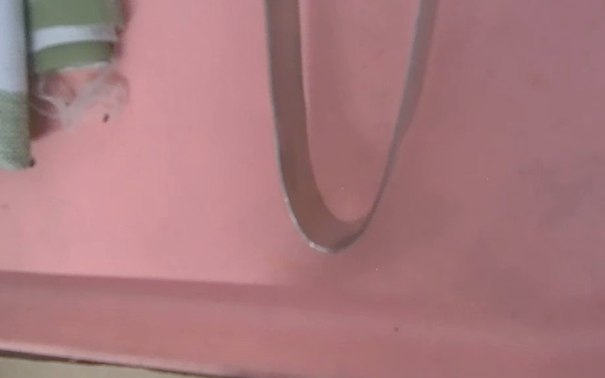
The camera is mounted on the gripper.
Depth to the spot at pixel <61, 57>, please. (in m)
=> 0.091 m
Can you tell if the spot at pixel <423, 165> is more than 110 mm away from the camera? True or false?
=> False
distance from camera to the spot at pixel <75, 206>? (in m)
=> 0.104 m
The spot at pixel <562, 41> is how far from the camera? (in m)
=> 0.073 m
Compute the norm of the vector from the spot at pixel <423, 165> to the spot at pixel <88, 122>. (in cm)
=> 7.3 cm
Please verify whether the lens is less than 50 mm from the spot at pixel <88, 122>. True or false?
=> False
